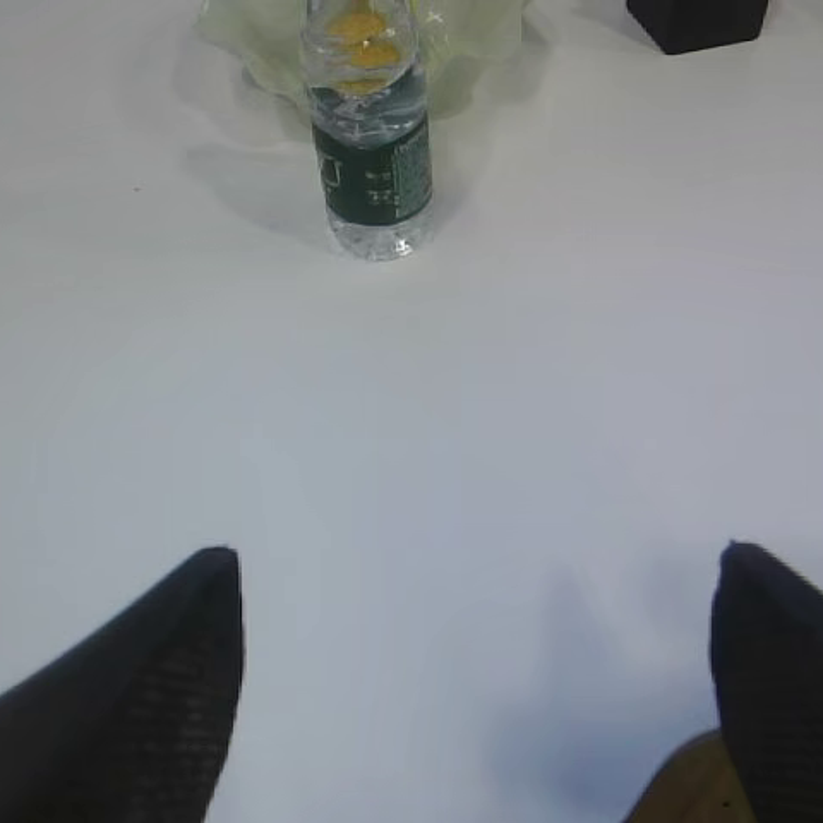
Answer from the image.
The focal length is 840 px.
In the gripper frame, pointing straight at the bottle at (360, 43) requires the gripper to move up.
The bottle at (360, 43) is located 31.6 cm from the end effector's fingertips.
